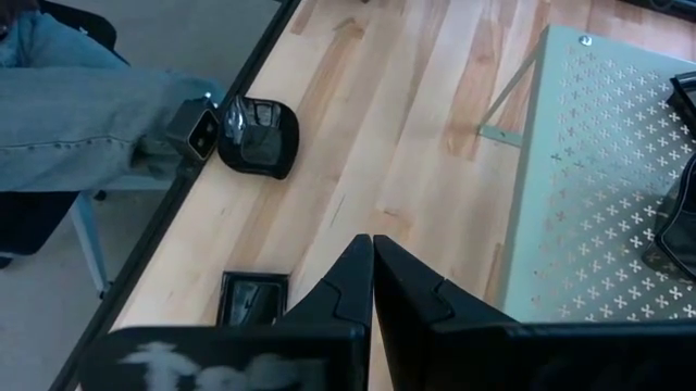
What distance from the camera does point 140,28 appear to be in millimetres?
1391

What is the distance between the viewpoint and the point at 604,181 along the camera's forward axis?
0.228m

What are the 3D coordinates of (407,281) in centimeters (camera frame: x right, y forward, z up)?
(1.3, 7.5, -1.8)

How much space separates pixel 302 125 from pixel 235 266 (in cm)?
17.0

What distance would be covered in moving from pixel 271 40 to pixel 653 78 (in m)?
0.384

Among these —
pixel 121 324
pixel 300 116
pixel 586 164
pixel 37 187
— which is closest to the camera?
pixel 586 164

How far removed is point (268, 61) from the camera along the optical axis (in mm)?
431

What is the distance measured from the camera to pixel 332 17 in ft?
1.510

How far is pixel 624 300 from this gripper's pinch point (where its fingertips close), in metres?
0.181

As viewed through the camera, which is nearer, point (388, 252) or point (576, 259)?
point (388, 252)

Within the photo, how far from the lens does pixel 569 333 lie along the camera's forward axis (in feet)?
0.117

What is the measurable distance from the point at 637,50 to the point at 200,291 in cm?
41.9

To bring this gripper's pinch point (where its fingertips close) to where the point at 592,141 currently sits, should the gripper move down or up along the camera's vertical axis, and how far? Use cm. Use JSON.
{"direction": "up", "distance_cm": 5.5}

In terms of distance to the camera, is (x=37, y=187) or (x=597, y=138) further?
(x=37, y=187)

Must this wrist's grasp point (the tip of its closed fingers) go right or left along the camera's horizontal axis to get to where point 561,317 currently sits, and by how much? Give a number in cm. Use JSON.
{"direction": "right", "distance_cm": 11.0}

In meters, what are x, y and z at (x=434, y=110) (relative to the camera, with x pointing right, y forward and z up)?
(0.104, 0.419, 0.101)

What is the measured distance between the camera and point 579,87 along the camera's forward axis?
0.831 feet

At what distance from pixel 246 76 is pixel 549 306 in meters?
0.382

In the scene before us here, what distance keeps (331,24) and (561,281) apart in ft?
1.302

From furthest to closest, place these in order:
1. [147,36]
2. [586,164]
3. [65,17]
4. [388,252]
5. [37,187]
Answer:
1. [147,36]
2. [65,17]
3. [37,187]
4. [586,164]
5. [388,252]

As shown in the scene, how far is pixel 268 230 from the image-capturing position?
0.359 m

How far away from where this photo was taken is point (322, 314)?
0.061 metres

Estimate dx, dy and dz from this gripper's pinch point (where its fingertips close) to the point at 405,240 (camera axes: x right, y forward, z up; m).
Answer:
(0.049, 0.253, -0.027)

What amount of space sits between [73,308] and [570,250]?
134.3cm

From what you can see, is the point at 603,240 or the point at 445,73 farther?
the point at 445,73

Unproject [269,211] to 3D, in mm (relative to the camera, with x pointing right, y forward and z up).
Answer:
(-79, 366, -16)

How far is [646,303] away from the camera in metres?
0.203
